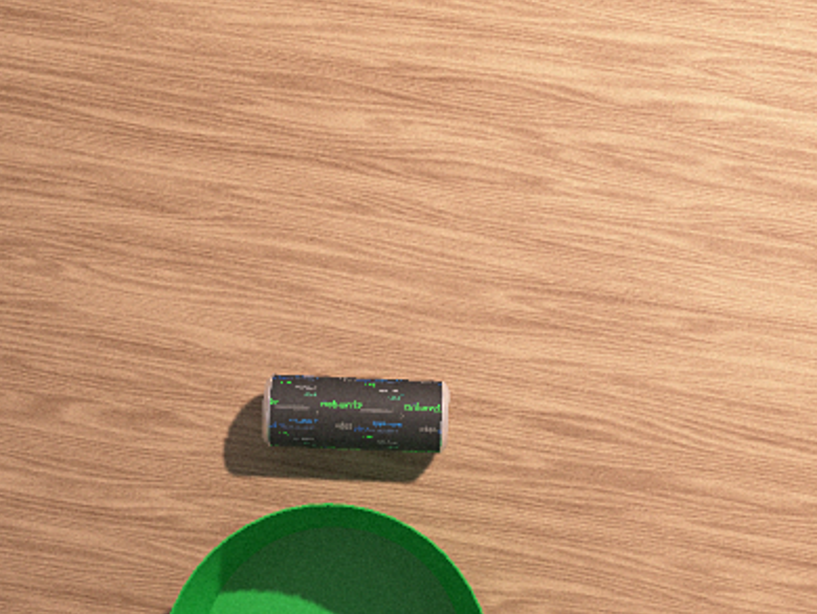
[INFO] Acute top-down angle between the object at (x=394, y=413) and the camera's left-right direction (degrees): 2
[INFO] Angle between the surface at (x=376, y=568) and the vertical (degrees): 90
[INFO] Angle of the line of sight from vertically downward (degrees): 10
